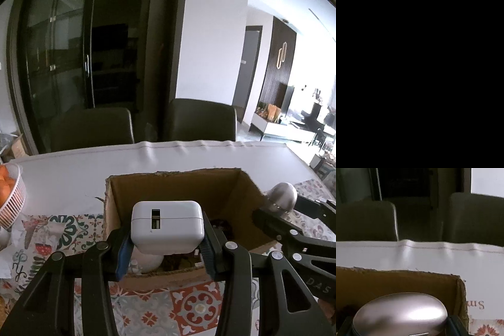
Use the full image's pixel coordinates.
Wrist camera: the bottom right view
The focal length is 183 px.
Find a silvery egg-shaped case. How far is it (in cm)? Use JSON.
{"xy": [400, 321], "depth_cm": 8.9}
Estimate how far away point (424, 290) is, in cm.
25.6
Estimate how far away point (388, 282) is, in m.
0.260
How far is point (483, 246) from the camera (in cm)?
54.0
